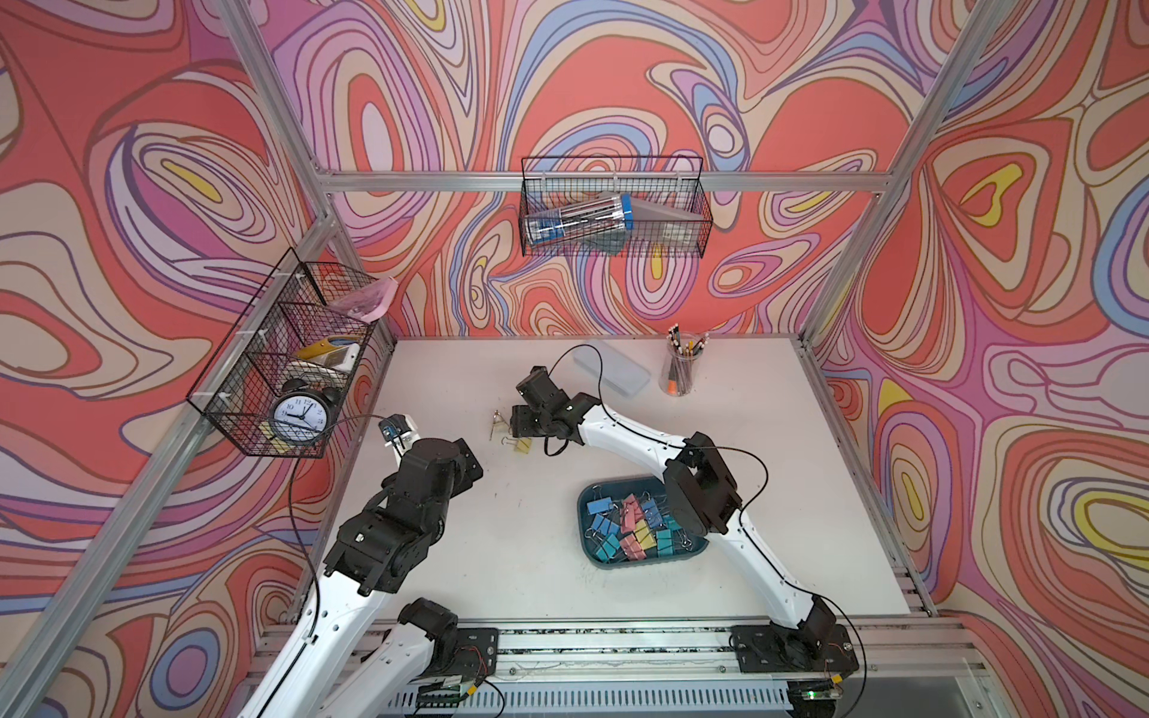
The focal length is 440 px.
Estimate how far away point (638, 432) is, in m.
0.672
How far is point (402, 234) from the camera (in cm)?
102.2
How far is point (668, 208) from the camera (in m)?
0.843
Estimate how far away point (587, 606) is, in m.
0.809
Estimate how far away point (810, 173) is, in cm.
92.0
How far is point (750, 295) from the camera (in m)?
1.166
